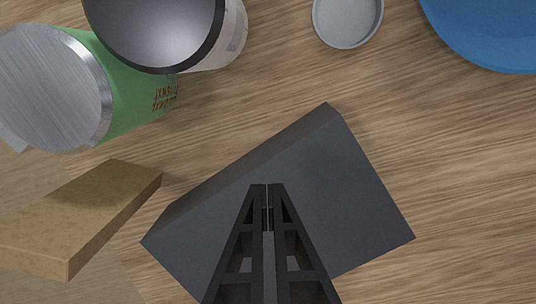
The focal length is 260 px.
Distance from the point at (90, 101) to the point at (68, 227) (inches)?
3.6 in
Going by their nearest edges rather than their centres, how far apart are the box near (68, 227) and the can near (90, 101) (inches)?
2.0 in
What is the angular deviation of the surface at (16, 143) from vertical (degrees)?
90 deg
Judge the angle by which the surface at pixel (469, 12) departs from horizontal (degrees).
0 deg
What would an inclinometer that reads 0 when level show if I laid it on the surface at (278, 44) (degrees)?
0 deg
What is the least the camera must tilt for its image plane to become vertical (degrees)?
71 deg
